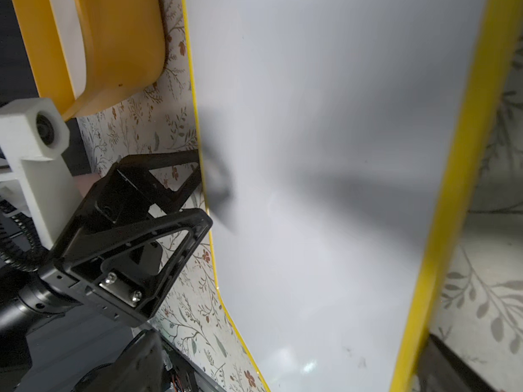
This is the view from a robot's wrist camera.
- If the end effector should aim straight at the storage box at <118, 28>, what in-plane move is needed?
A) right 5.5in, then up 3.7in
B) right 5.5in, then down 3.7in
C) left 5.5in, then up 3.7in
D) left 5.5in, then down 3.7in
- C
- Is the gripper going to be short of the storage box at <118, 28> even after moving 5.2in in the direction it points?
A) No
B) Yes
- B
